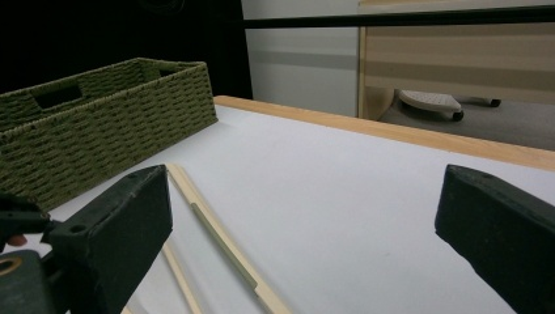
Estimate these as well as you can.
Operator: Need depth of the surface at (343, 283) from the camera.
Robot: Approx. 0.253 m
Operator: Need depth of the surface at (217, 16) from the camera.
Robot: Approx. 1.381 m
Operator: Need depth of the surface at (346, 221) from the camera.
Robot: Approx. 0.315 m
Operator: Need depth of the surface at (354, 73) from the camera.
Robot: Approx. 1.496 m
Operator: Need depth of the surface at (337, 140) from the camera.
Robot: Approx. 0.473 m
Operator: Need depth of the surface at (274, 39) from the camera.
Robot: Approx. 1.665 m
